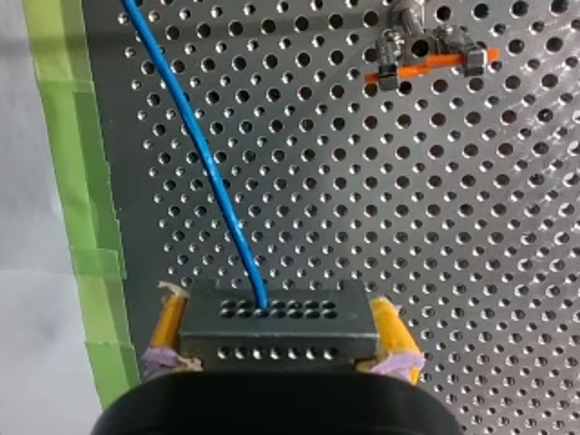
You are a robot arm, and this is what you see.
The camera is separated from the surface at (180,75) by 34.9 centimetres.
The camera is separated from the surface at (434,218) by 36.5 centimetres.
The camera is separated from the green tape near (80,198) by 39.8 centimetres.
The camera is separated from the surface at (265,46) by 33.4 centimetres.
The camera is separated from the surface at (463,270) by 37.8 centimetres.
